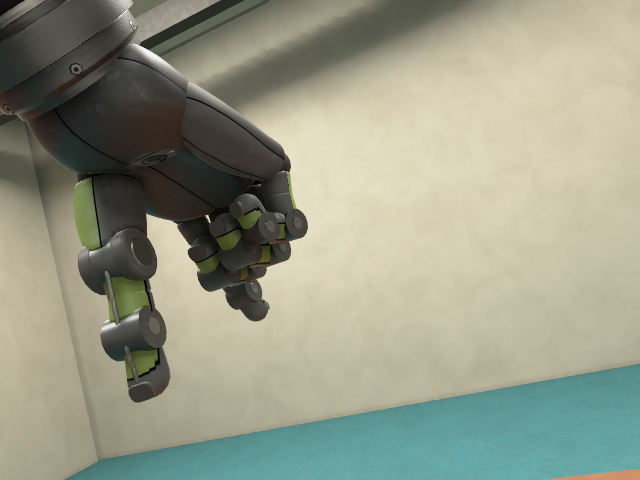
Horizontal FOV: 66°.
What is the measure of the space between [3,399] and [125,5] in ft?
19.595

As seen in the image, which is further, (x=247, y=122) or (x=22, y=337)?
(x=22, y=337)

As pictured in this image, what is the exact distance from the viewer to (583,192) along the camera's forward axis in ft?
13.464

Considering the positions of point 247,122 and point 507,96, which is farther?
point 507,96

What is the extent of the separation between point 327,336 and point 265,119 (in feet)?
7.510

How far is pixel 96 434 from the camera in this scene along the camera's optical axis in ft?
19.220

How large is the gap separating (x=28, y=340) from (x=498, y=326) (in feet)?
15.982

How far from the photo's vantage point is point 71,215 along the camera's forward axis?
236.20 inches

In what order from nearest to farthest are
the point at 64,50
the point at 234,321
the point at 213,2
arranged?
the point at 64,50, the point at 213,2, the point at 234,321

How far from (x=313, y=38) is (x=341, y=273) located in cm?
234.4

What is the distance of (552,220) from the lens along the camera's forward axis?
13.725 feet

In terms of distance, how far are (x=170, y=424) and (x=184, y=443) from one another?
260 mm

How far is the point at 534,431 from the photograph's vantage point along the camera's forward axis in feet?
10.467

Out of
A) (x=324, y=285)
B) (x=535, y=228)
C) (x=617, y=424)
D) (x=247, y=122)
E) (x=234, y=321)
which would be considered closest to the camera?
(x=247, y=122)

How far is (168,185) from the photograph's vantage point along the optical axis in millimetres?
236

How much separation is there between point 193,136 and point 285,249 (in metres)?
0.079

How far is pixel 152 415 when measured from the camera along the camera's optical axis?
18.318ft

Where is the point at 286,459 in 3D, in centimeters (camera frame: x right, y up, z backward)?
(-26.9, -176.2, -398.7)

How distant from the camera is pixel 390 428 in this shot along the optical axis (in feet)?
13.295

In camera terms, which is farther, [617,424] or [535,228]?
[535,228]

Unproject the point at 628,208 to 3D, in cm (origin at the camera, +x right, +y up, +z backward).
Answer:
(248.1, 25.3, -399.3)

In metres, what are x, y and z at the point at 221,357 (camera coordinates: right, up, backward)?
(-1.047, -1.249, -5.279)

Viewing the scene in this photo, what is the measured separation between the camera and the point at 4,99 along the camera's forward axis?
6.64 inches
